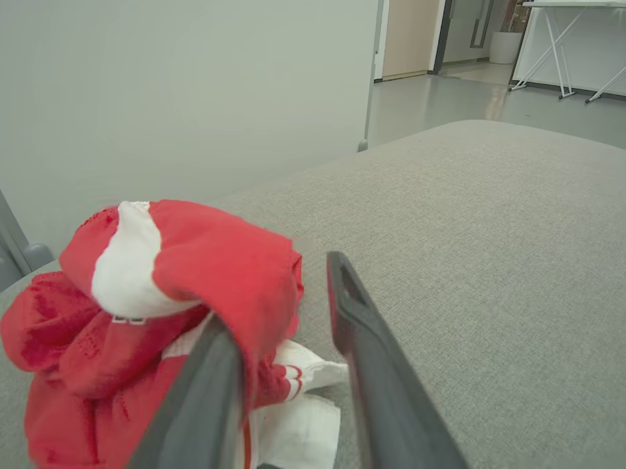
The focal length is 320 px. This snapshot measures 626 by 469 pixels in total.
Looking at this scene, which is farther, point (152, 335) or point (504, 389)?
point (504, 389)

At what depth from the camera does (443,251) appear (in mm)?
352

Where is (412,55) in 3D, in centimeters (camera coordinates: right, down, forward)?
(102.8, -186.2, 339.2)

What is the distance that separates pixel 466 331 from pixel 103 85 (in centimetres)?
65.4

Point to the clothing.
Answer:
(162,292)

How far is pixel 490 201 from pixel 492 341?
0.24 meters

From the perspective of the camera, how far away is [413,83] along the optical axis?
337.9 cm

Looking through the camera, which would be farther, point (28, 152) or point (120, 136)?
point (120, 136)

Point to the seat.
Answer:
(519, 260)

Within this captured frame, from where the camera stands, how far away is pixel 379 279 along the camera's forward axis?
31.4 cm

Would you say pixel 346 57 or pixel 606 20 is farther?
pixel 606 20

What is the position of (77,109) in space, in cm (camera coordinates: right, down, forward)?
(-41.0, -21.9, 51.3)

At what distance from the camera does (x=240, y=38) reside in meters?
0.66

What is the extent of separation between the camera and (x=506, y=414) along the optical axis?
216 millimetres

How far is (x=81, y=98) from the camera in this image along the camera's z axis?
0.51 meters

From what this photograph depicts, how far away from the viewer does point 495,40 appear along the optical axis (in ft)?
13.01

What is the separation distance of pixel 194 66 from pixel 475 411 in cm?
69.5

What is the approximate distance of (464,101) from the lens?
2.75 metres

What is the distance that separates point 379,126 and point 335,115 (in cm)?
132.7
